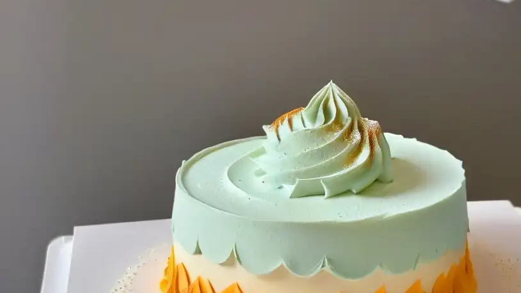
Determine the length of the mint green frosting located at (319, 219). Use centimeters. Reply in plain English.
Looks like 14.7 centimeters.
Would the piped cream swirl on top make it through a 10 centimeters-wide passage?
yep
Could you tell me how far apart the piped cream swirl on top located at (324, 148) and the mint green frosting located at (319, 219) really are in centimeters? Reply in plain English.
roughly 4.6 centimeters
